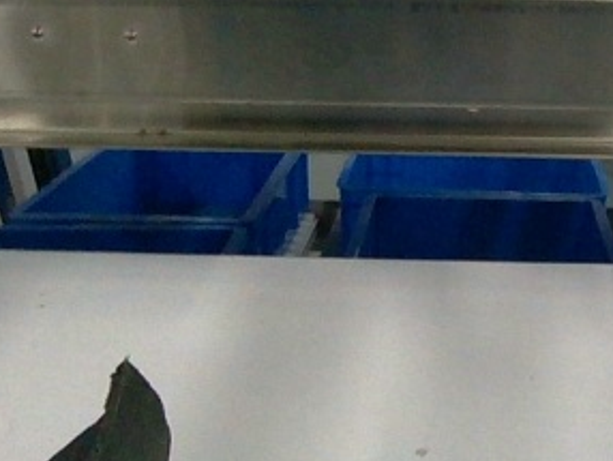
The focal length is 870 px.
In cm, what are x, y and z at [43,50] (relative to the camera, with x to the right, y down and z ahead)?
(-15.4, -10.9, 55.4)

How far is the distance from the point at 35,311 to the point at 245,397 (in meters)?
0.17

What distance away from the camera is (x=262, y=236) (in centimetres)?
122.0

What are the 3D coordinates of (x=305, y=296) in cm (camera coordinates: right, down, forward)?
(0.1, 4.3, 57.4)

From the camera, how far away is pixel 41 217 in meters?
1.21

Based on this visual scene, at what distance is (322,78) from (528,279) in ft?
0.62

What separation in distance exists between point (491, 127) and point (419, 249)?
2.362 ft

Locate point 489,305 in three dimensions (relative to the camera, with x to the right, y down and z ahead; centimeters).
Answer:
(11.7, 4.8, 54.6)

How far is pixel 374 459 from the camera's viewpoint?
0.44m

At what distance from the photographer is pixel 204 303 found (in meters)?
0.58

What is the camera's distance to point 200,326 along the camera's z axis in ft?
1.82

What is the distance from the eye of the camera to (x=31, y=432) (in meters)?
0.49

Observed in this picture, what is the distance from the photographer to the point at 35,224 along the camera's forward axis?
3.968 feet

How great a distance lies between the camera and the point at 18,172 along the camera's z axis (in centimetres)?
144.2

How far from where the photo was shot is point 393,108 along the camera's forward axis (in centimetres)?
53.6

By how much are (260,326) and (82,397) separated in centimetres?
10.8
